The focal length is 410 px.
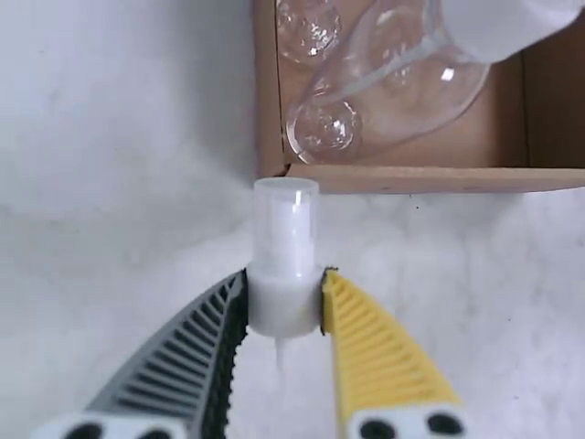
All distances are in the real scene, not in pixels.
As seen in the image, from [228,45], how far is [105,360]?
0.160 m

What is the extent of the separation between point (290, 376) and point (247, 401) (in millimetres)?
23

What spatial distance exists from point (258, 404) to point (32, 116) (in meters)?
0.165

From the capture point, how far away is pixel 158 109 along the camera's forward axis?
0.198 metres

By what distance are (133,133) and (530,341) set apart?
23.3cm

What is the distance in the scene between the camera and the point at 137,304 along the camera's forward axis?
0.607 feet

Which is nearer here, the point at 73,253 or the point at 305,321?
the point at 305,321

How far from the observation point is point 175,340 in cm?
9.8

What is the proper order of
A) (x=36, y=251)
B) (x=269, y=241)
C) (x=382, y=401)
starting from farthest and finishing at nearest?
(x=36, y=251)
(x=269, y=241)
(x=382, y=401)

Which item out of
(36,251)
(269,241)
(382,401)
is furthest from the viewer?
(36,251)

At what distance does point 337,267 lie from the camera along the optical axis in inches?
8.20

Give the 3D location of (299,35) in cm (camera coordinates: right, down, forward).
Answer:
(0.3, -9.8, 21.6)

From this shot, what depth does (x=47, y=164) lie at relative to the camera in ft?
0.601

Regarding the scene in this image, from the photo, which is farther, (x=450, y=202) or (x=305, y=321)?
(x=450, y=202)

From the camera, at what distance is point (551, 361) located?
0.228m

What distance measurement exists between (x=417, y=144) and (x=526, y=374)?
0.452 feet

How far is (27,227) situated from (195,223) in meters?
0.070

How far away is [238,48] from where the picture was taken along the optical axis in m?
0.212

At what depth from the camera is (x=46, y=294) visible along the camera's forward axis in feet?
0.584

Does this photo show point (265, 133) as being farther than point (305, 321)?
Yes

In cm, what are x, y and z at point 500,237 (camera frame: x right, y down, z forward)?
(11.5, 0.8, 23.0)

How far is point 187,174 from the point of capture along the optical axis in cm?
19.7

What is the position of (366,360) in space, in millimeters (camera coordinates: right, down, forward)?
(17, 32, 95)
